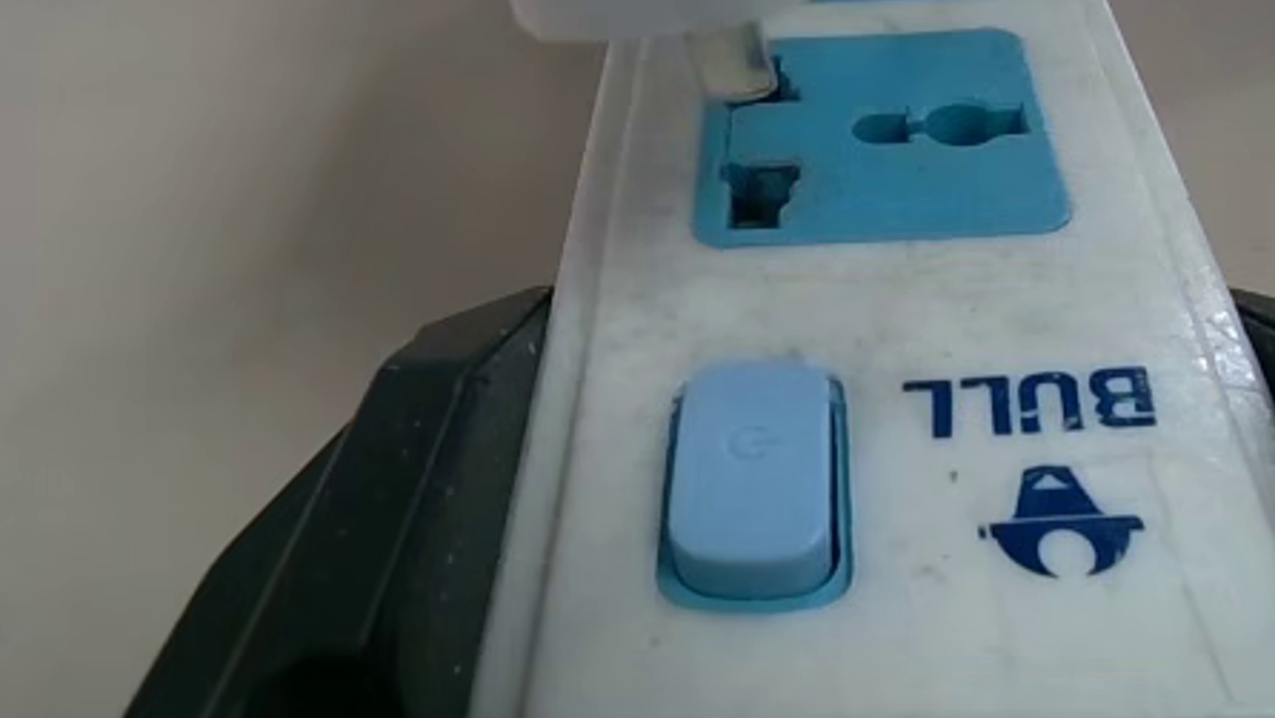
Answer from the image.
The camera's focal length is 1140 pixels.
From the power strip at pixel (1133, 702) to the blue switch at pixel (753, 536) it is 0.024 metres.
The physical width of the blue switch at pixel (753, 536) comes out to 0.011 metres.
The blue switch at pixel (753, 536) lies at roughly 0.070 metres from the camera.
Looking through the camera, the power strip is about 0.059 metres away.
